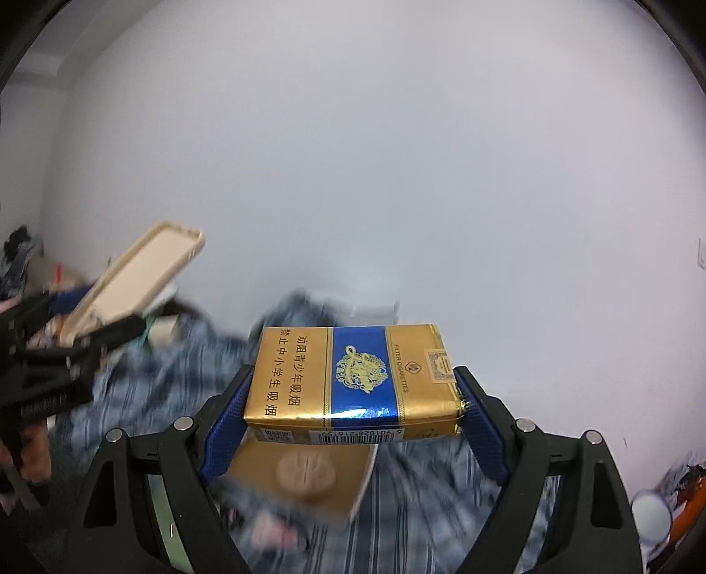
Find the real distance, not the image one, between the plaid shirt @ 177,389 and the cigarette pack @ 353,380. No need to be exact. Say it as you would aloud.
Forty-six centimetres.
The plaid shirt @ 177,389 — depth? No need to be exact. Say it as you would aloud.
Forty centimetres.
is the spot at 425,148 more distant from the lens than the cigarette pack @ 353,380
Yep.
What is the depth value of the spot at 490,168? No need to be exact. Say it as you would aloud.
Forty-four centimetres.
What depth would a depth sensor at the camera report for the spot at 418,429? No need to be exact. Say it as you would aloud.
Nine centimetres.
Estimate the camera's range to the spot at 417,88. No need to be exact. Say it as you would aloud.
Forty-three centimetres.
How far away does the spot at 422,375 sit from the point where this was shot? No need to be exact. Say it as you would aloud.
Ten centimetres.
